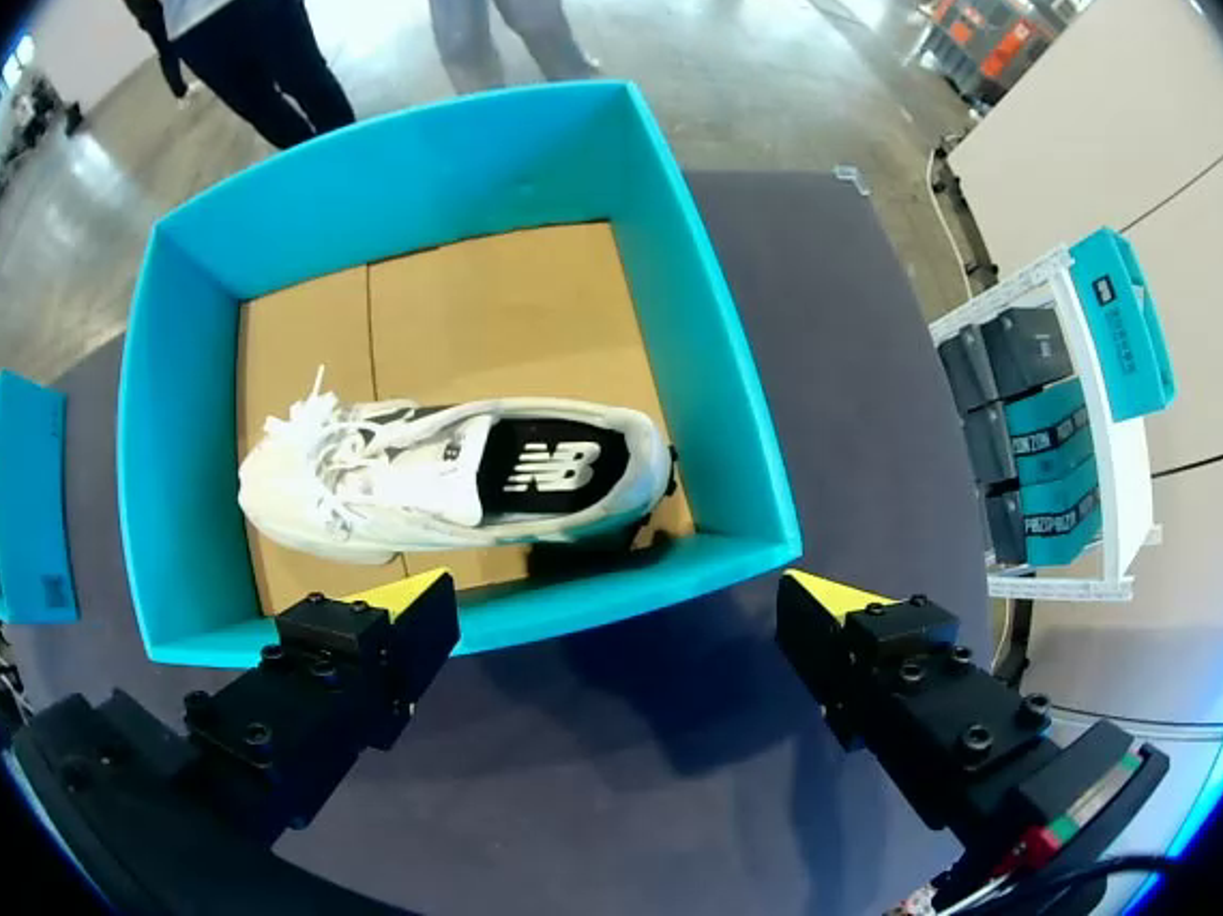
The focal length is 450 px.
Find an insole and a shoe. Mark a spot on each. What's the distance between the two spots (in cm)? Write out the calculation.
Insole: at (535, 485), depth: about 21.9 cm
Shoe: at (372, 481), depth: about 20.4 cm
Gap across the image: about 8.4 cm
Depth gap = 21.9 - 20.4 = 1.5 cm
Distance = sqrt(gap across the image^2 + depth gap^2) = sqrt(8.4^2 + 1.5^2) = 8.5 cm
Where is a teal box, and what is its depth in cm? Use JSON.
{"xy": [569, 153], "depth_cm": 28.1}
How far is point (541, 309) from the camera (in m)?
0.338
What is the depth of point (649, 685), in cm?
28.9
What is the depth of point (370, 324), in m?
0.316
